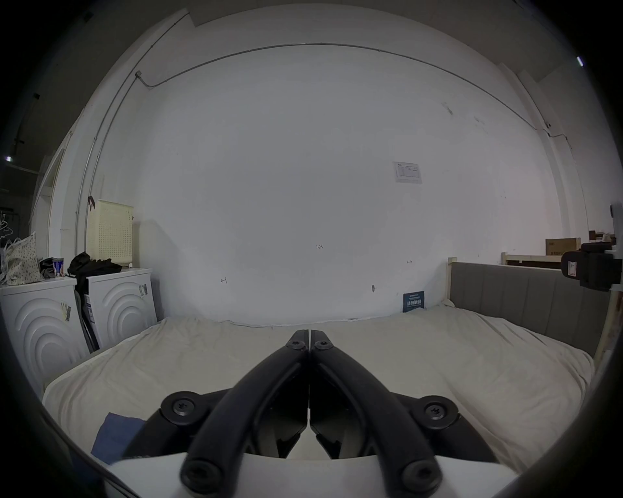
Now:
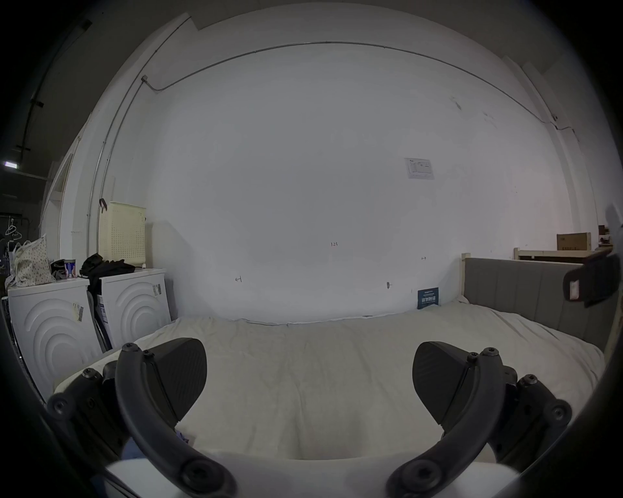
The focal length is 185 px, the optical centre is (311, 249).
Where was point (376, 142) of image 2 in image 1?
[365, 145]
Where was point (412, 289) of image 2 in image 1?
[397, 292]
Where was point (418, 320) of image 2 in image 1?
[403, 323]
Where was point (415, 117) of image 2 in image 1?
[406, 122]
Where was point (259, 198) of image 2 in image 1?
[245, 199]
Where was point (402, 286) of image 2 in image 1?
[387, 290]
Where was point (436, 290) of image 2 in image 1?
[422, 293]
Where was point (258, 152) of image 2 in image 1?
[246, 153]
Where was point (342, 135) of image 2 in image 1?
[330, 137]
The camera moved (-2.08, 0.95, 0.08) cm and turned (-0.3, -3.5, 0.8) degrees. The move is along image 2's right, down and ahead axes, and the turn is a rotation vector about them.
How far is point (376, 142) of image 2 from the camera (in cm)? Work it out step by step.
In image 1: (365, 145)
Lens distortion: too large to triangulate
Depth by eye: about 112.6 cm
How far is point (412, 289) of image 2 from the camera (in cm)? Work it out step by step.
In image 1: (397, 292)
Lens distortion: too large to triangulate
Depth by eye: about 110.8 cm
